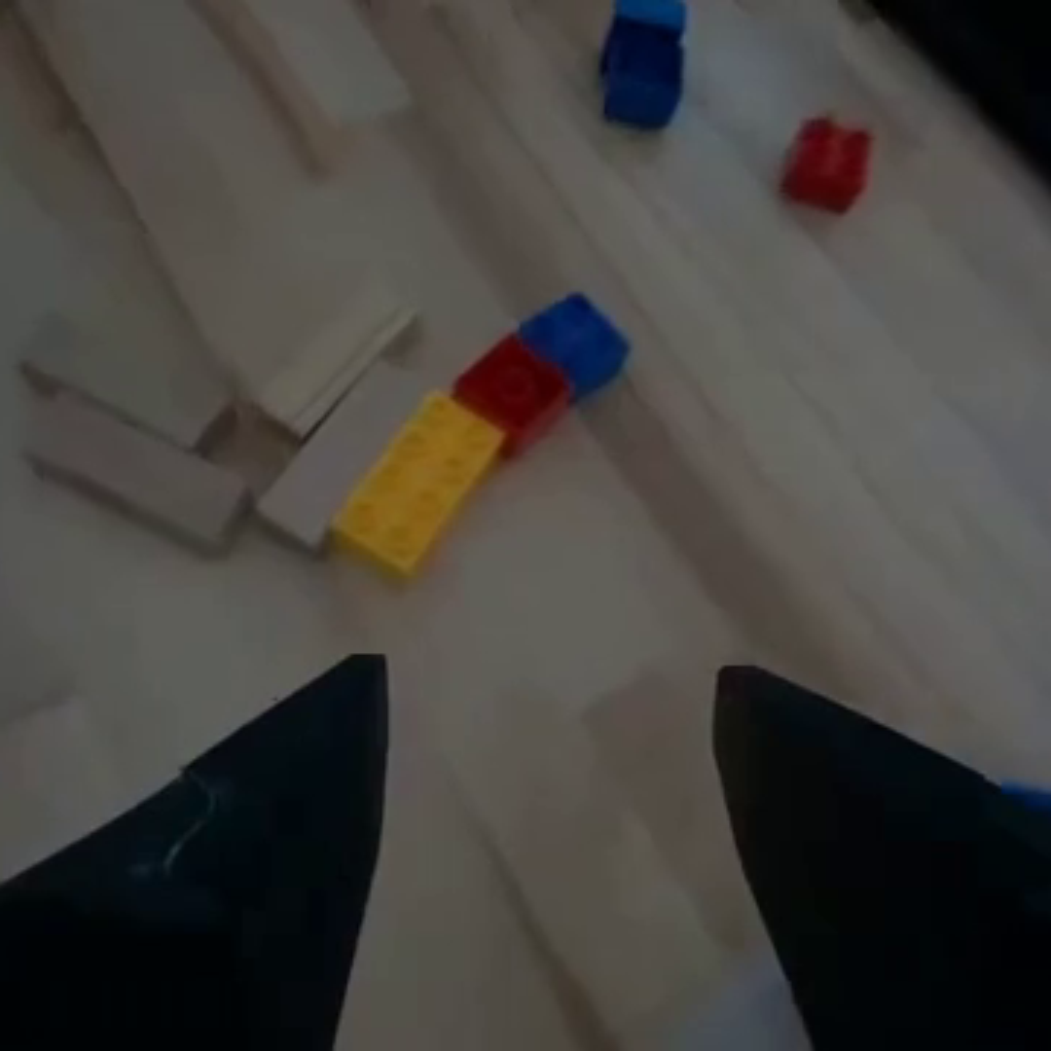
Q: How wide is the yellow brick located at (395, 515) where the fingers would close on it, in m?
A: 0.032 m
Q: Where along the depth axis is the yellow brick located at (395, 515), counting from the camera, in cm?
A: 32.1 cm
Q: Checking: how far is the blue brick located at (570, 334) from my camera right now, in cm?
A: 35.7 cm
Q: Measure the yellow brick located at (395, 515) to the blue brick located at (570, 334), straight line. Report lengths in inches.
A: 3.9 in
